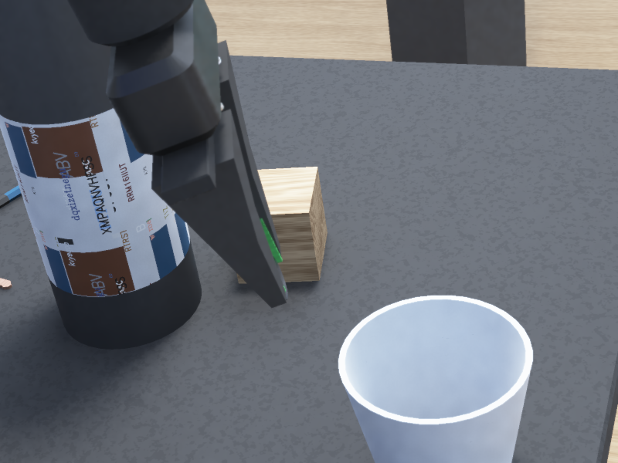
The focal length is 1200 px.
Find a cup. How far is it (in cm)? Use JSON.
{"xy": [438, 380], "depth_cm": 60.9}
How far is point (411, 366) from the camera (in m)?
0.60
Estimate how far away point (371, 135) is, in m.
0.88
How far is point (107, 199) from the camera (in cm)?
65.4
